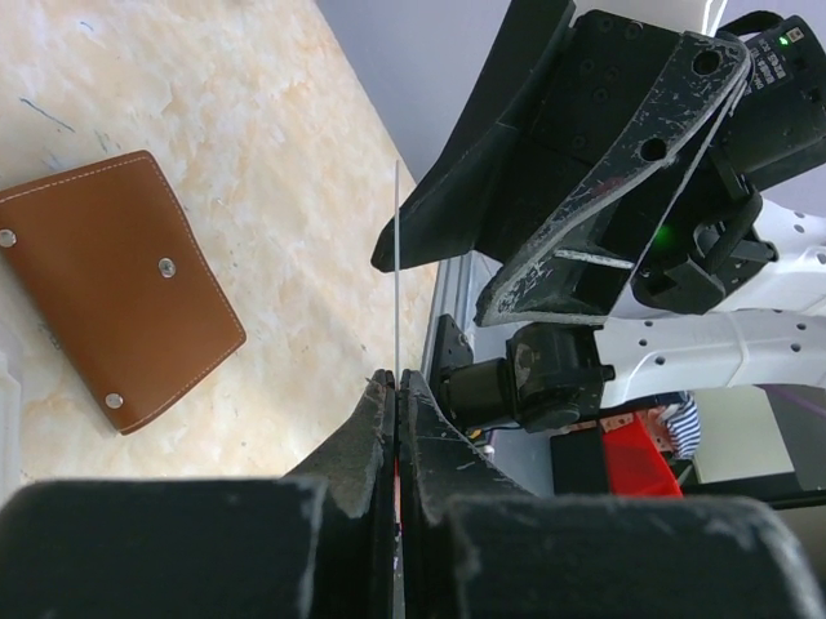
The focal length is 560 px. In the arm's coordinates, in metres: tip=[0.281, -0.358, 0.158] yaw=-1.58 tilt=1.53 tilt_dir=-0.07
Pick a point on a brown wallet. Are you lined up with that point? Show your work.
Brown wallet: at (89, 231)
Where the gripper would land if it went straight down: (82, 481)
Offset right in the picture ≈ -0.043 m
Offset up in the picture ≈ 0.087 m
Picture right, in the arm's axes = (cos(yaw), sin(yaw)) = (cos(-1.58), sin(-1.58)) = (-0.009, -1.000)
Picture up, in the arm's axes = (-sin(yaw), cos(yaw)) = (1.000, -0.009)
Move = offset right · picture right + offset up · picture up = -0.043 · (-0.009, -1.000) + 0.087 · (1.000, -0.009) = (0.087, 0.042) m
Target = tip + move = (0.281, -0.358) + (0.087, 0.042) = (0.368, -0.316) m
Length of the move = √(0.087² + 0.042²) = 0.097 m
Lined up (within 0.02 m)? 0.097 ≥ 0.02, so no
